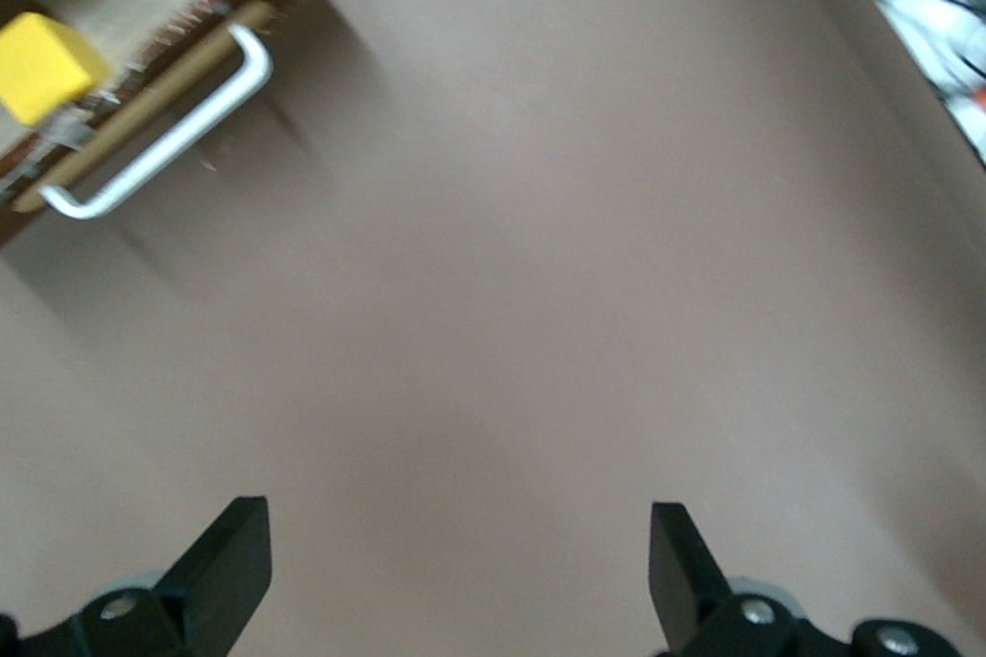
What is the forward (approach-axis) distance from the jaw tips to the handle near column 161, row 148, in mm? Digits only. 271
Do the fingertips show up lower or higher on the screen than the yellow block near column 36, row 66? lower
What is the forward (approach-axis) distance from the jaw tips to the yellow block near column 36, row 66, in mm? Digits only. 241
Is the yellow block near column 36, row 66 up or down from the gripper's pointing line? up
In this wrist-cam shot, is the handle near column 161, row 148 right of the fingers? no
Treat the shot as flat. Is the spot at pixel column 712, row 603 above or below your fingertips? below
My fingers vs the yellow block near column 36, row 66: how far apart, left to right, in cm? 26.8 to the left
